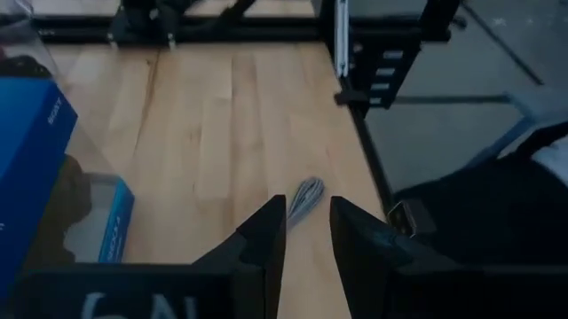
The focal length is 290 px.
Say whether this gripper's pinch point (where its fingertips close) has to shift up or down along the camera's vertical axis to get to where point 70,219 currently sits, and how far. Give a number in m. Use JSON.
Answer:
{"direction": "down", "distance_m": 0.033}

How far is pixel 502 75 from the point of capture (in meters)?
2.074

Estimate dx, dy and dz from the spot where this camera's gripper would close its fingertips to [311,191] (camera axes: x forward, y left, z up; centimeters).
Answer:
(26.6, -2.3, -1.9)

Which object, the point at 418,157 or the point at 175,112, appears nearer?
the point at 175,112

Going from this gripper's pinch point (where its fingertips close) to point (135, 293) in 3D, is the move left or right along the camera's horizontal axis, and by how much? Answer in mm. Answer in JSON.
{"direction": "left", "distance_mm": 28}

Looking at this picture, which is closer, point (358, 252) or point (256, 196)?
point (358, 252)

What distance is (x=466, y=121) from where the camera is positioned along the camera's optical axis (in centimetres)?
173.9

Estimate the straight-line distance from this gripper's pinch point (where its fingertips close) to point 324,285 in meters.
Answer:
0.251

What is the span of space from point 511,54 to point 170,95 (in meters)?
2.755

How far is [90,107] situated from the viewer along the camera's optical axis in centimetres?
45.5

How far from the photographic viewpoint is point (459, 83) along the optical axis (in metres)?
1.960

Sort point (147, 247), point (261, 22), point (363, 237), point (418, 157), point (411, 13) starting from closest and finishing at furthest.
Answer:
point (363, 237) < point (147, 247) < point (261, 22) < point (411, 13) < point (418, 157)

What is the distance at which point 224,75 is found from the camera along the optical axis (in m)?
0.525

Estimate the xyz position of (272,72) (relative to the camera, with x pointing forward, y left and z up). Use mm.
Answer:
(542, 25, 170)

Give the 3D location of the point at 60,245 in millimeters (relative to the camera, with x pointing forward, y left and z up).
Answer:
(244, 193, -72)

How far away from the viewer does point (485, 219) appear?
0.424 metres

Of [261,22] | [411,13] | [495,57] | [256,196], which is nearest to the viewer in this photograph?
[256,196]

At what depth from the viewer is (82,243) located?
0.272m

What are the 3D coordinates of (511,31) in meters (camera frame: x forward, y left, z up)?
(2.478, -1.966, 1.143)

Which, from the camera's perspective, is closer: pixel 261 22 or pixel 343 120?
pixel 343 120

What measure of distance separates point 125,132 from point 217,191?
0.589 feet

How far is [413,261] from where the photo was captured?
0.060m

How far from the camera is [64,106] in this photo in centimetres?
23.0

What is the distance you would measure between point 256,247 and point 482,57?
108.17 inches

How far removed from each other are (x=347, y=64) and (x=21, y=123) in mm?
495

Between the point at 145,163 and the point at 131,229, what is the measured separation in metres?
0.097

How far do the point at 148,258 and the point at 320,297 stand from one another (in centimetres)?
20.1
